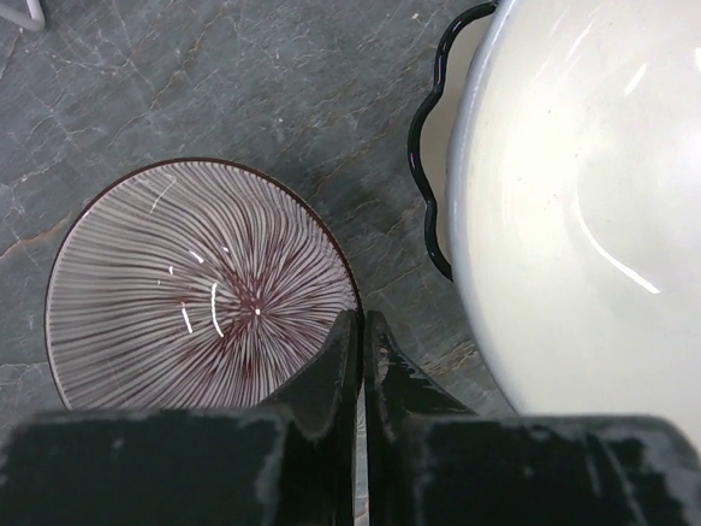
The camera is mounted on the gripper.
Q: how far away is the spot at pixel (446, 356) from the camera in this shot
Options: 10.2 centimetres | 19.4 centimetres | 5.4 centimetres
A: 19.4 centimetres
Q: Out of the spot at pixel (23, 21) and the spot at pixel (332, 520), which one is the farther away?
Options: the spot at pixel (23, 21) | the spot at pixel (332, 520)
A: the spot at pixel (23, 21)
Q: Is distance camera to the spot at pixel (117, 289) smaller than 10 centimetres?
Options: No | Yes
A: No
Q: How far do you reckon the spot at pixel (23, 21) is from the spot at pixel (446, 356)?
Options: 50.1 centimetres | 105.9 centimetres | 224.0 centimetres | 23.7 centimetres
A: 23.7 centimetres
Q: please estimate depth for the spot at pixel (429, 58)
Options: 18.8 centimetres | 5.0 centimetres | 12.1 centimetres | 7.8 centimetres
A: 18.8 centimetres
Q: Check whether the distance from the camera to the spot at pixel (351, 27) is below 40 centimetres.
Options: Yes | No
A: Yes
